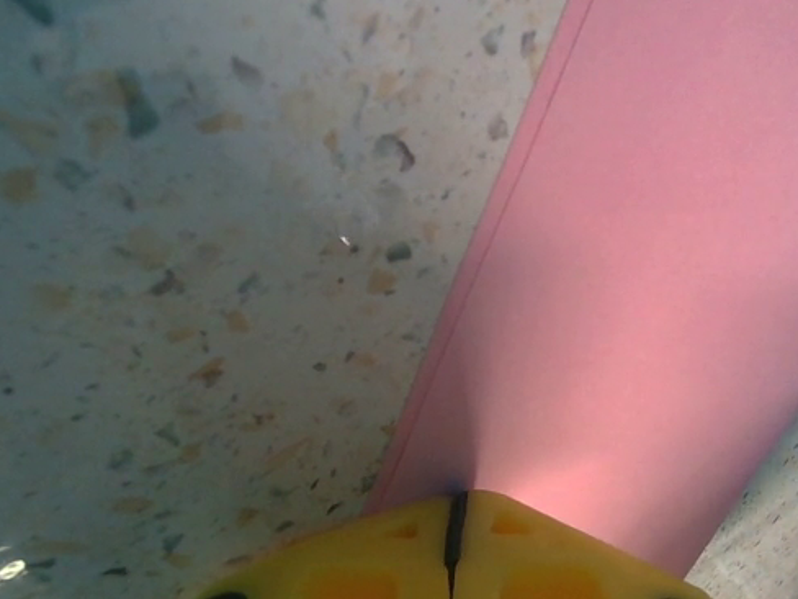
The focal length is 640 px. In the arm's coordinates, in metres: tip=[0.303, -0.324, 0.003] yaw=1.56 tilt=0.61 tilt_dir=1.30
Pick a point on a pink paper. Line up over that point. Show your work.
Pink paper: pixel (738, 148)
Where the gripper would land: (447, 521)
Error right in the image ≈ 0.046 m
Error up in the image ≈ 0.048 m
Image right, in the arm's axes = (cos(yaw), sin(yaw)) = (cos(1.56), sin(1.56)) = (0.011, 1.000)
Image up, in the arm's axes = (-sin(yaw), cos(yaw)) = (-1.000, 0.011)
Move = error right × image right + error up × image up = 0.046 × (0.011, 1.000) + 0.048 × (-1.000, 0.011) = (-0.047, 0.047) m
Target = tip + move = (0.303, -0.324) + (-0.047, 0.047) = (0.256, -0.277) m
Length of the move = √((-0.047)² + 0.047²) = 0.066 m
Lined up to begin with (within 0.02 m)? 0.066 ≥ 0.02, so no
